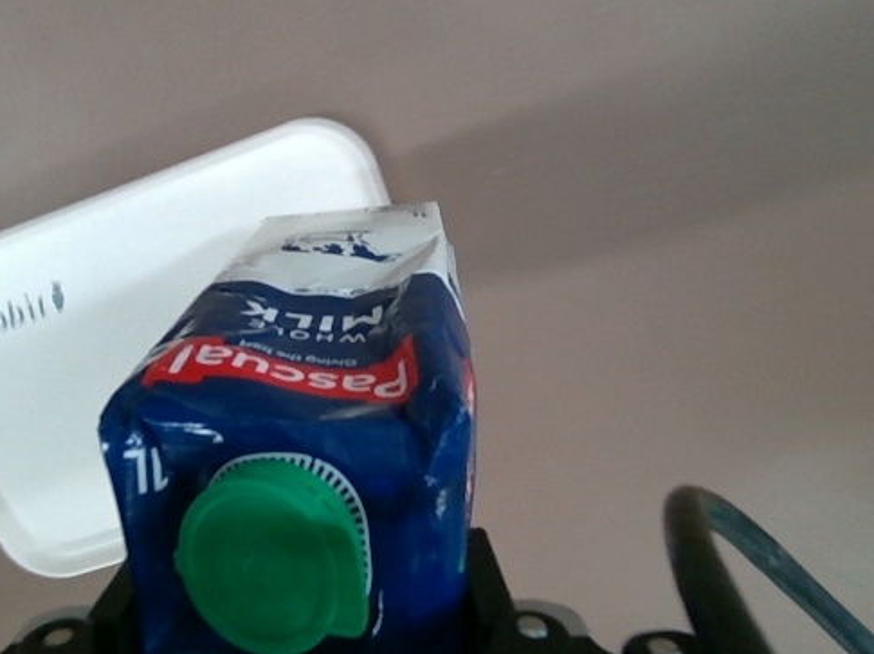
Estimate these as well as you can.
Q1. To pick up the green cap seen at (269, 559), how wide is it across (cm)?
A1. It measures about 3.1 centimeters.

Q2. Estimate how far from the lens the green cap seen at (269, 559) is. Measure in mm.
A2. 115 millimeters from the camera.

